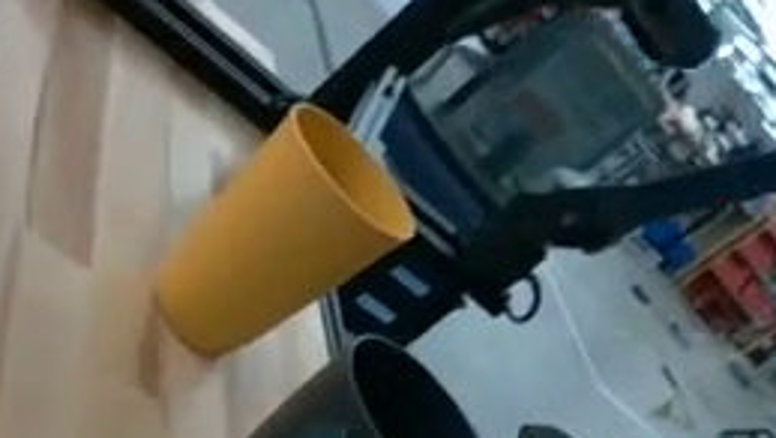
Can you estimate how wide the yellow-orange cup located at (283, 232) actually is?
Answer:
~7.6 cm.
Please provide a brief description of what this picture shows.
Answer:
The picture shows a tilted view of a yellow-orange cup on a wooden tabletop, with a dark round-rimmed object in the foreground and black equipment in a cluttered indoor space behind.
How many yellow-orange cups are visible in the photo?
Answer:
There is one yellow-orange cup.
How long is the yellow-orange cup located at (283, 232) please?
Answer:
~13.7 cm.
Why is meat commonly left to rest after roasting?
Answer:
Resting allows the meat to retain more of its juices when it is carved.
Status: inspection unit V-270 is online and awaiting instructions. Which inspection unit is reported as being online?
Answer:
Unit V-270
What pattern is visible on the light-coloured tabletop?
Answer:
It has a wood-grain pattern made up of planks in differing shades.
